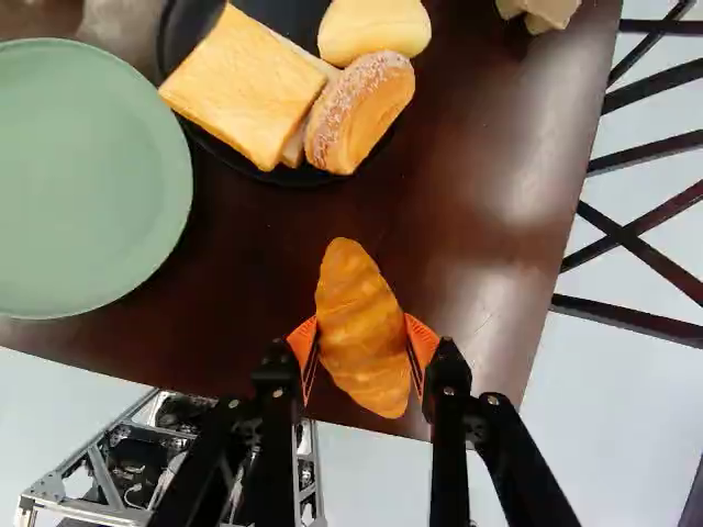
1. How much is the distance from the black plate located at (x=201, y=134) to the sugared bun located at (x=359, y=113)? Use a full sentence.
distance from the black plate located at (x=201, y=134) to the sugared bun located at (x=359, y=113) is roughly 15.3 cm
2. More than 4 cm wide: is that true of the sugared bun located at (x=359, y=113)?
yes
3. Estimate the actual length of the sugared bun located at (x=359, y=113). Use a full sentence.
The longest measurement of the sugared bun located at (x=359, y=113) is around 12.8 cm.
4. how far between the bare green plate located at (x=82, y=187) and the golden-brown croissant located at (x=361, y=318)
Use a full sentence.
Between the bare green plate located at (x=82, y=187) and the golden-brown croissant located at (x=361, y=318), the distance is 29.0 cm.
